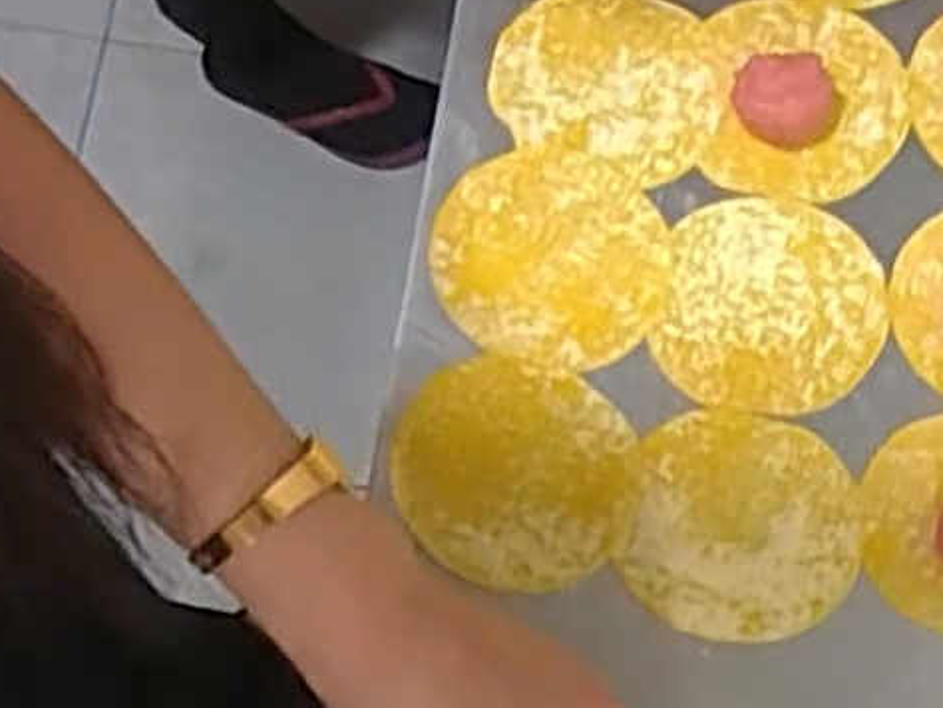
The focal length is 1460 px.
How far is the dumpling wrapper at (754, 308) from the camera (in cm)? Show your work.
Endpoints: (648, 334), (888, 334)
Physical span ≈ 8.7 cm
Apparent span = 888 - 648 = 240 px
Distance = focal length · physical span / apparent span = 1460 · 8.7 / 240 = 52.9 cm
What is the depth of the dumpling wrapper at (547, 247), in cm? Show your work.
Endpoints: (425, 258), (670, 258)
Physical span ≈ 8.9 cm
Apparent span = 670 - 425 = 245 px
Distance = focal length · physical span / apparent span = 1460 · 8.9 / 245 = 53.0 cm
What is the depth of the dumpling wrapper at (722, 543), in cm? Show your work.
Endpoints: (614, 564), (861, 564)
Physical span ≈ 8.6 cm
Apparent span = 861 - 614 = 247 px
Distance = focal length · physical span / apparent span = 1460 · 8.6 / 247 = 50.8 cm
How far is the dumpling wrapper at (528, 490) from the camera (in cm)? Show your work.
Endpoints: (383, 464), (641, 464)
Physical span ≈ 9.1 cm
Apparent span = 641 - 383 = 258 px
Distance = focal length · physical span / apparent span = 1460 · 9.1 / 258 = 51.5 cm
